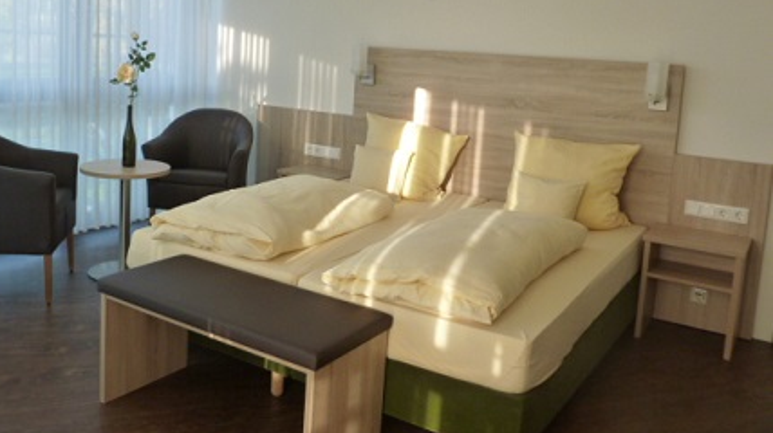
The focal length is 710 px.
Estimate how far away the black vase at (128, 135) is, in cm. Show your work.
Opposite edges: (129, 103), (128, 168)
Real size ≈ 38.3 cm
Size in the image = sqrt((129 - 128)^2 + (168 - 103)^2) = 65 px
Distance = focal length * real size / size in the image = 710 * 38.3 / 65 = 418.4 cm
